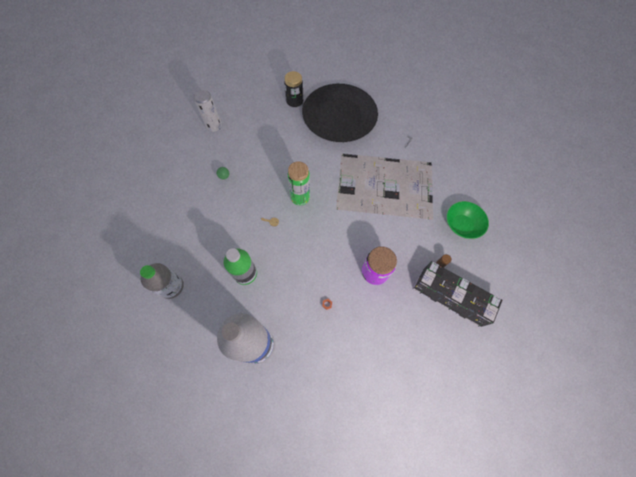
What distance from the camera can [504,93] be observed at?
1.20 meters

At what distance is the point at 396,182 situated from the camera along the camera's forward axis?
1045 mm

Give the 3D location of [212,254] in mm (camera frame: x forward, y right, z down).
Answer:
(944, -303, 47)

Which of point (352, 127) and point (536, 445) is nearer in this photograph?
point (536, 445)

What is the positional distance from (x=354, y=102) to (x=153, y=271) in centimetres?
85.4

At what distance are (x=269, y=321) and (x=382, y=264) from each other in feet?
1.10

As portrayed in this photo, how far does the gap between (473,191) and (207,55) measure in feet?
3.56

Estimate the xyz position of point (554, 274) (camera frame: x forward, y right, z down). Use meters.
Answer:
(0.935, 0.674, 0.103)

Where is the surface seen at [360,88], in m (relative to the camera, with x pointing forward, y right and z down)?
(1.171, 0.152, -0.535)

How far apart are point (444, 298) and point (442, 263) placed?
0.345 feet

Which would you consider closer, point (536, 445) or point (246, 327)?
point (246, 327)

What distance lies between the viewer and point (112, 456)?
2.471 ft

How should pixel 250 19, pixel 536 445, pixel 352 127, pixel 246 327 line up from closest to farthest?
pixel 246 327 → pixel 536 445 → pixel 352 127 → pixel 250 19

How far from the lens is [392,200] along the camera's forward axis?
1019mm

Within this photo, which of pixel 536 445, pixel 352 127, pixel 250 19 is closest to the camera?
pixel 536 445

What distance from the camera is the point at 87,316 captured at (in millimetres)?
873

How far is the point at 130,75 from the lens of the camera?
1.21 meters

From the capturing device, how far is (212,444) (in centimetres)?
76.6

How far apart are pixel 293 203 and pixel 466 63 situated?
88.8 centimetres

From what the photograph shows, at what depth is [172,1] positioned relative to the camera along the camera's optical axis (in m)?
1.37

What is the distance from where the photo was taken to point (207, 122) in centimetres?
106.7

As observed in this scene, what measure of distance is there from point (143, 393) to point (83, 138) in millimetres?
845
